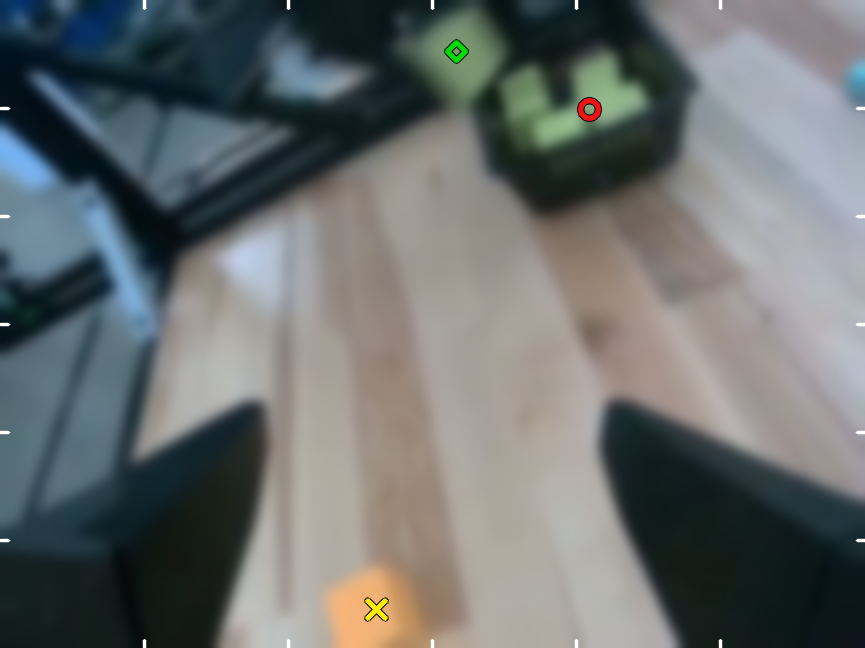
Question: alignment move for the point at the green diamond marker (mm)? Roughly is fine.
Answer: You'd go 24 mm to the right and 83 mm up.

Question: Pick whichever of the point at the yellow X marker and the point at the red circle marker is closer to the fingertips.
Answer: It would be the point at the yellow X marker.

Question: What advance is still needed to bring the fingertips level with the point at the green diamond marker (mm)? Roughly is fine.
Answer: 209 mm along the approach axis.

